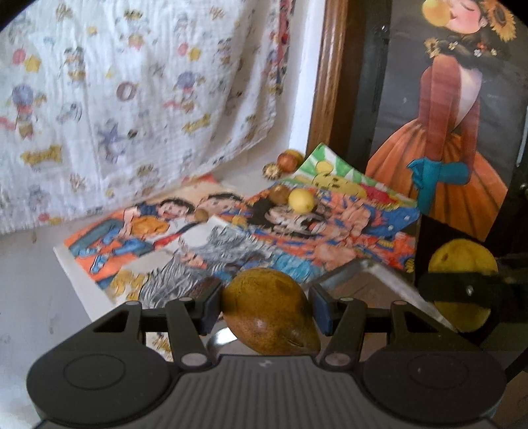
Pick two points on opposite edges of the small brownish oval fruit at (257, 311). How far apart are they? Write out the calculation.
Physical span ≈ 4.8 cm
Endpoints: (222, 311), (311, 312)
Span in pixels = √((311 - 222)² + (312 - 311)²) = 89 px
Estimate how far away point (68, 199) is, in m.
0.30
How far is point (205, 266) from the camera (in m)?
0.34
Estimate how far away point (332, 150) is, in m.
0.79
